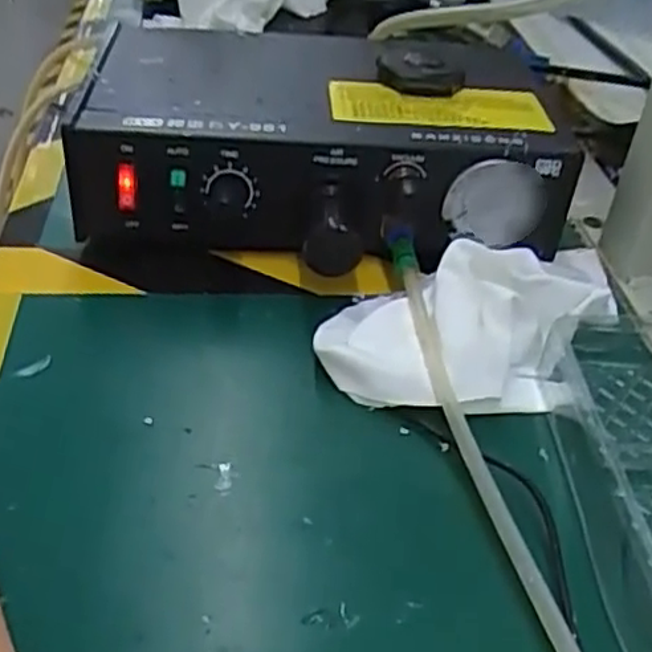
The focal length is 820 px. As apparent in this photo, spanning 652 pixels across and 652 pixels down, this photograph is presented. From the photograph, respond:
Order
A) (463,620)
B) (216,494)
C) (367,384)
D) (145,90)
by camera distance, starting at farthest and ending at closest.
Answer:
1. (145,90)
2. (367,384)
3. (216,494)
4. (463,620)

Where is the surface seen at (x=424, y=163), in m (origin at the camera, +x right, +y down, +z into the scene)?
(0.045, -0.073, 0.386)

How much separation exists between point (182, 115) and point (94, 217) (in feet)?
0.20

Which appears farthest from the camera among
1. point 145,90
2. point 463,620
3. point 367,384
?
point 145,90

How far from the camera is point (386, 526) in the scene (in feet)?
0.92

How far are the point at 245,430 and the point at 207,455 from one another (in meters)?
0.02

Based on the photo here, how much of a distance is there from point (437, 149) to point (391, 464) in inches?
6.22

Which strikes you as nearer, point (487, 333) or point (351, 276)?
point (487, 333)

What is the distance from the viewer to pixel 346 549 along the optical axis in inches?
10.63

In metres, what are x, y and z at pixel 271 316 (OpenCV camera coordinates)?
(-0.025, -0.004, 0.374)

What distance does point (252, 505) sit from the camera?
285 mm

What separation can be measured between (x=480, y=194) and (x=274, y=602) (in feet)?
0.75

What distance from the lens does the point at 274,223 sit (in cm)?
40.1

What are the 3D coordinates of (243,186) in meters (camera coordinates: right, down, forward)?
(-0.039, -0.064, 0.390)

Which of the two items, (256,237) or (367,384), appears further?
(256,237)

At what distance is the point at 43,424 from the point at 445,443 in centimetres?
15.6

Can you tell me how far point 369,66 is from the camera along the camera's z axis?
46.7cm

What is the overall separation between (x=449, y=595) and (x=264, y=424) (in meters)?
0.10

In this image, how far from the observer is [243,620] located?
0.806 ft

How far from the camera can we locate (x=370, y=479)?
29.8 cm

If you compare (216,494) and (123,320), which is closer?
(216,494)

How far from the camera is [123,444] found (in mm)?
305

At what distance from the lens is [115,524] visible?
10.80 inches
